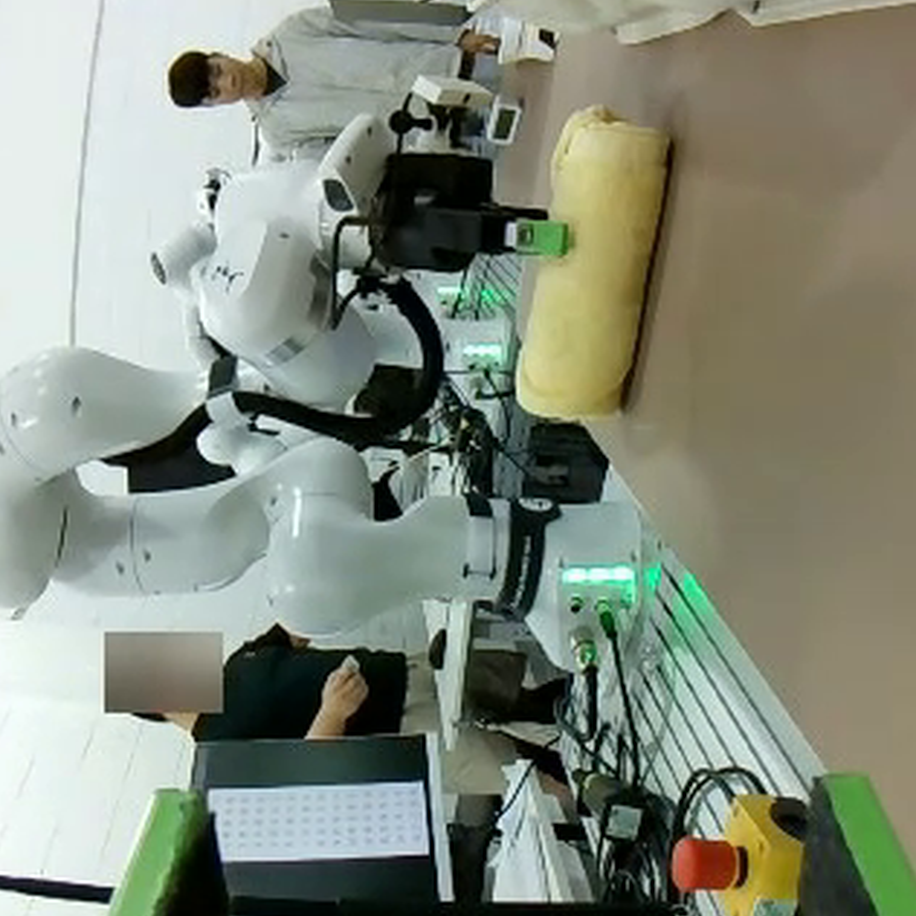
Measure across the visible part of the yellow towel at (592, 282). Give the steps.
Real span ≈ 21.3 cm
Edge pixels: (570, 418), (619, 118)
Span in pixels = √((619 - 570)² + (418 - 118)²) = 304 px
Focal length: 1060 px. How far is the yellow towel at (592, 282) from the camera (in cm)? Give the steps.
Depth = focal length × real span / span in pixels = 1060 × 21.3 / 304 = 74.3 cm
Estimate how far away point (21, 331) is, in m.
4.314
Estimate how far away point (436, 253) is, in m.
0.768
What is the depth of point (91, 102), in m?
4.149
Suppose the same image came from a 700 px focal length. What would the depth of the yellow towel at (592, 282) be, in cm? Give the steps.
Depth = focal length × real span / span in pixels = 700 × 21.3 / 304 = 49.0 cm
